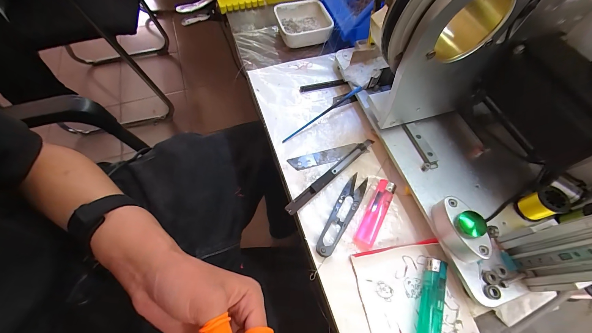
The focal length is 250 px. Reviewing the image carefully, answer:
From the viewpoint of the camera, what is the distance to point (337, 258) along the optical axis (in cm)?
25.8

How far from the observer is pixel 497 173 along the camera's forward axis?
28.2 centimetres

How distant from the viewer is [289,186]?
29.0cm

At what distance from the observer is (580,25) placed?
233 millimetres

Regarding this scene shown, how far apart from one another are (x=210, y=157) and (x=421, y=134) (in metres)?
0.316

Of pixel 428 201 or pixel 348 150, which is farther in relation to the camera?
pixel 348 150

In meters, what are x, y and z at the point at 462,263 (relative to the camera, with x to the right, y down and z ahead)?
(0.157, 0.092, 0.238)

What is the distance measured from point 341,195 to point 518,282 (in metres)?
0.175

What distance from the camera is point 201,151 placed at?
0.429 metres

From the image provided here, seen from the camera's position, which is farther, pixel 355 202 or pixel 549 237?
pixel 355 202

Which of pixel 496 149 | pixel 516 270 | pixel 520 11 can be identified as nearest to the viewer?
pixel 520 11

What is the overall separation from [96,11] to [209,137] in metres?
1.038

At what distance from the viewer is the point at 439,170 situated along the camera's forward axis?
0.281m

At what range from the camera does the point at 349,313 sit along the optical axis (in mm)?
229

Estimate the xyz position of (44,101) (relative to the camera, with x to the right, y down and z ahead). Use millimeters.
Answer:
(-389, -100, 392)

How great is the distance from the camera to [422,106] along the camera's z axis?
0.906 feet

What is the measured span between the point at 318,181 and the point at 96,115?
0.391 m

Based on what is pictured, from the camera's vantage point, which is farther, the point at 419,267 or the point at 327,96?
the point at 327,96

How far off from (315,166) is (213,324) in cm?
18.8

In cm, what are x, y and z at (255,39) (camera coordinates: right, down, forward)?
(-6.6, -21.0, 41.6)

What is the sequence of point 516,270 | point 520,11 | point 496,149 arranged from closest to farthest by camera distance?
point 520,11
point 516,270
point 496,149

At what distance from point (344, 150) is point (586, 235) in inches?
8.26

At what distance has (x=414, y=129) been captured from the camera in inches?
11.74
